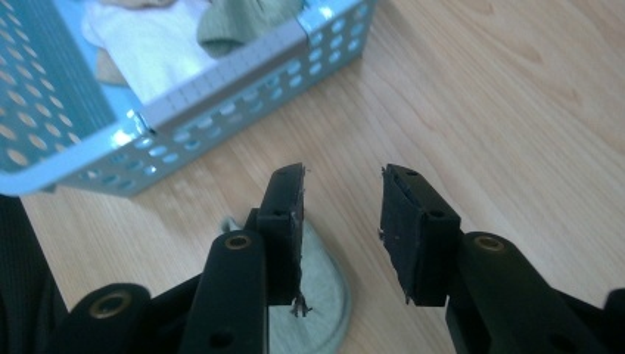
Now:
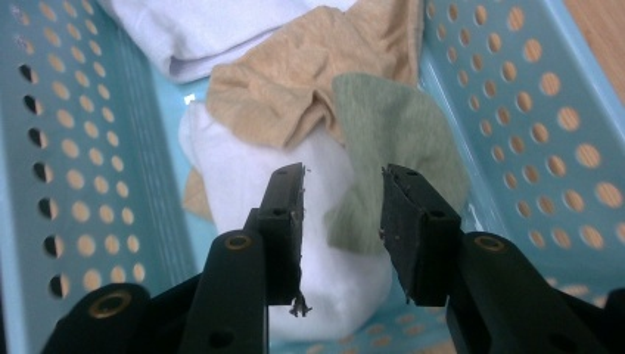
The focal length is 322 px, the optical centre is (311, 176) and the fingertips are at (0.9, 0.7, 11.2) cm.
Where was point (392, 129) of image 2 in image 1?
out of view
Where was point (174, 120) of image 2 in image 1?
[73, 15]
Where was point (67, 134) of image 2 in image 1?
out of view
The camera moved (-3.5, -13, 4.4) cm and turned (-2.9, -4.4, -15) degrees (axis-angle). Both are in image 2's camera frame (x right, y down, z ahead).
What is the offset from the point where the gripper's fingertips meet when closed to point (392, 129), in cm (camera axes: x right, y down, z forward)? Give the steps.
In image 1: out of view, so can't triangulate
Depth ≈ 14.3 cm
Right of the camera = (x − centre x) × depth ÷ focal length = (392 − 311) × 14.3 ÷ 322 = 3.6 cm
Down from the camera = (y − centre y) × depth ÷ focal length = (129 − 176) × 14.3 ÷ 322 = -2.1 cm
From the fingertips = (right, down, depth) − fingertips = (3.6, -2.1, 14.3) − (0.9, 0.7, 11.2) = (2.7, -2.8, 3.1) cm
Would the fingertips close on that exact spot? no
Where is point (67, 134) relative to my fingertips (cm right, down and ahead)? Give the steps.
In image 1: out of view, so can't triangulate
Depth ≈ 14.5 cm
Right of the camera ≈ -11.2 cm
Down from the camera ≈ -1.9 cm
From the fingertips = (right, down, depth) − fingertips = (-11.2, -1.9, 14.5) − (0.9, 0.7, 11.2) = (-12.1, -2.6, 3.3) cm
Would the fingertips close on that exact spot? no
